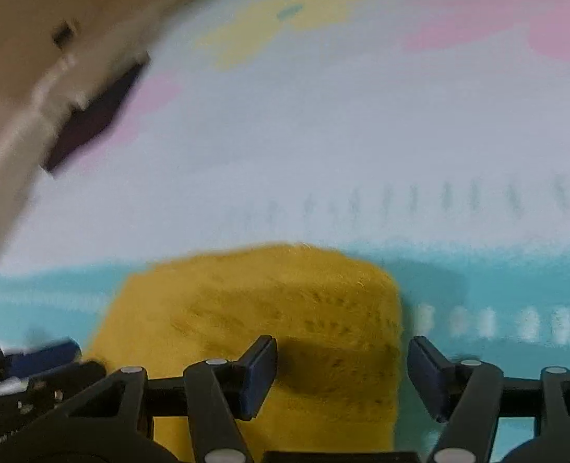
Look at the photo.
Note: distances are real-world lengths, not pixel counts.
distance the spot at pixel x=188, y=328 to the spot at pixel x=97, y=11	48 inches.
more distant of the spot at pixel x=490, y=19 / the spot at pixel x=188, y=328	The spot at pixel x=490, y=19.
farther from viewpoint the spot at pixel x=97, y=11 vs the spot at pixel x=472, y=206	The spot at pixel x=97, y=11.
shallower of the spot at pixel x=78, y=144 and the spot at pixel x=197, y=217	The spot at pixel x=197, y=217.
